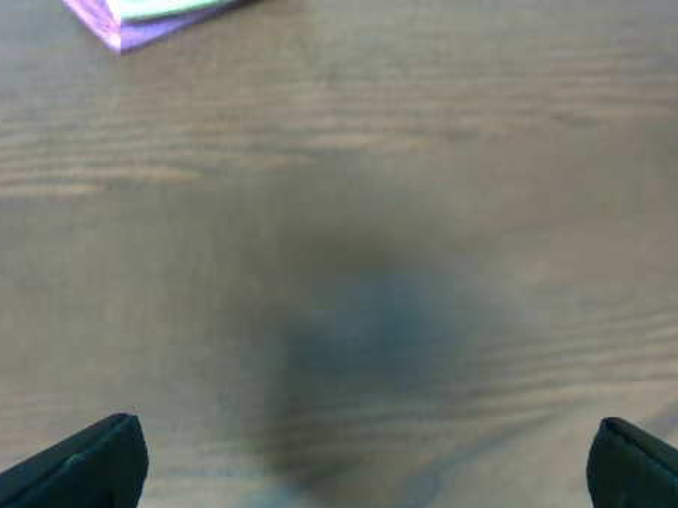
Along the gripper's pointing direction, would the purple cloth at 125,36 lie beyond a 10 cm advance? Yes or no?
Yes
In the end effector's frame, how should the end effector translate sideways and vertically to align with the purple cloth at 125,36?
Move 164 mm left and 71 mm up.
